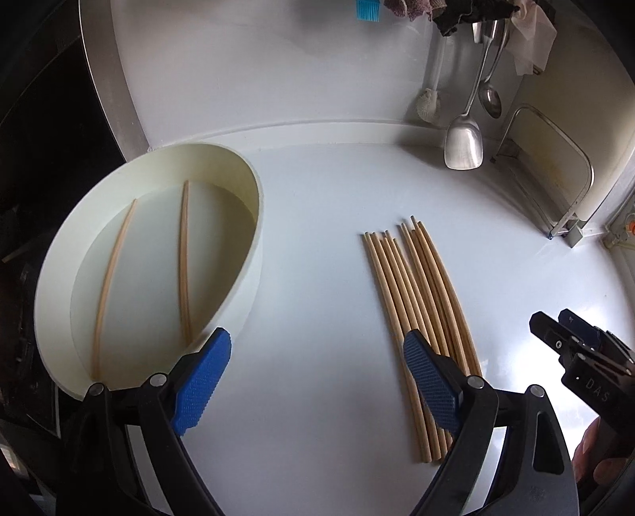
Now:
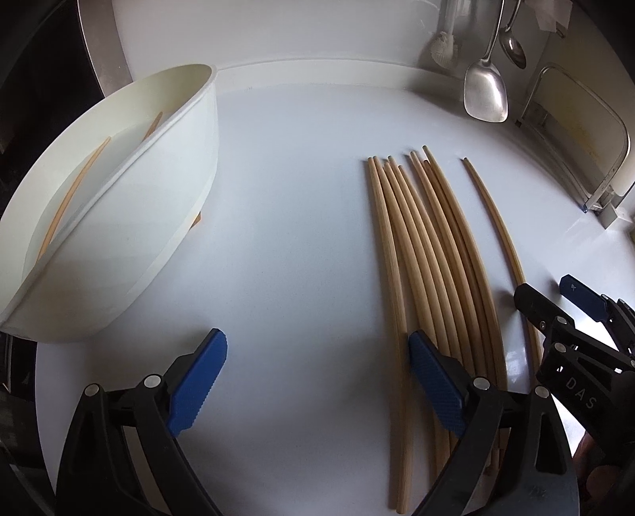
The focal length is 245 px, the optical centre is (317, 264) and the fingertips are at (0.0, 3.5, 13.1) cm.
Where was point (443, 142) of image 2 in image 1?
[428, 205]
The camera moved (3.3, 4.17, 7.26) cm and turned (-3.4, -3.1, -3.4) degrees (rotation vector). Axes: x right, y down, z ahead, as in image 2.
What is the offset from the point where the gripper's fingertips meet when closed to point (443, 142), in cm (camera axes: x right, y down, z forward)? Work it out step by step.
In image 1: (428, 205)
Lens distortion: too large to triangulate
Estimated depth ≈ 20.8 cm
Right of the camera ≈ 13.3 cm
Down from the camera ≈ -12.8 cm
Offset = (right, down, depth) − fingertips = (13.3, -12.8, 20.8) − (0.0, 3.5, 13.1) = (13.3, -16.3, 7.7) cm
Between the fingers? no
